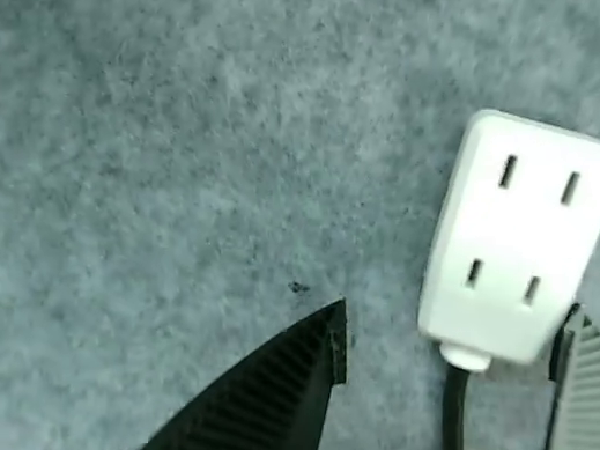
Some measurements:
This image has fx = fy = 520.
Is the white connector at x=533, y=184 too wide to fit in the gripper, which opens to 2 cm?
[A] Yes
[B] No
A

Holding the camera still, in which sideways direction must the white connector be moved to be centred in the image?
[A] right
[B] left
B

